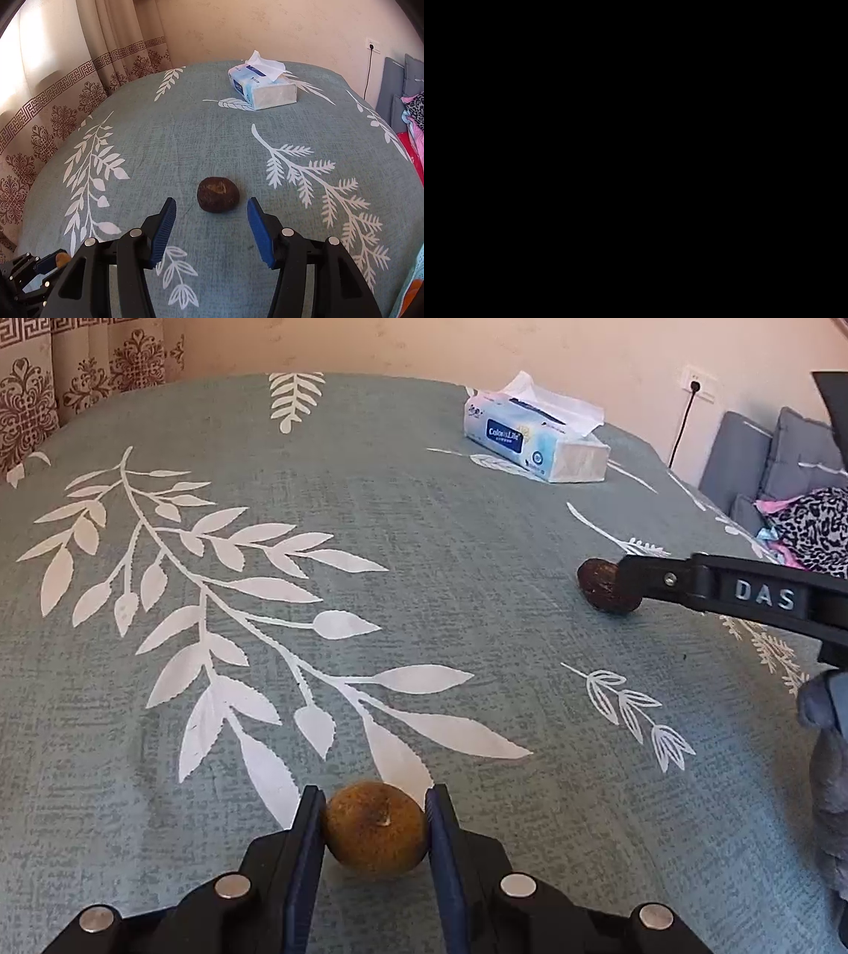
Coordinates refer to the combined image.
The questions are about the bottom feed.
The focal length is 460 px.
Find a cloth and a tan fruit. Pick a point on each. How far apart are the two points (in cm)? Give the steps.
Cloth: pixel (8, 787), depth: about 12.1 cm
Tan fruit: pixel (374, 836), depth: about 10.5 cm
Offset across the image: about 13.0 cm
Depth offset = 12.1 - 10.5 = 1.6 cm
Straight-line distance = sqrt(offset across the image^2 + depth offset^2) = sqrt(13.0^2 + 1.6^2) = 13.1 cm
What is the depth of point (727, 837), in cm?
14.2
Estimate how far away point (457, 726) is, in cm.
17.2
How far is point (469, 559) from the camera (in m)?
0.254
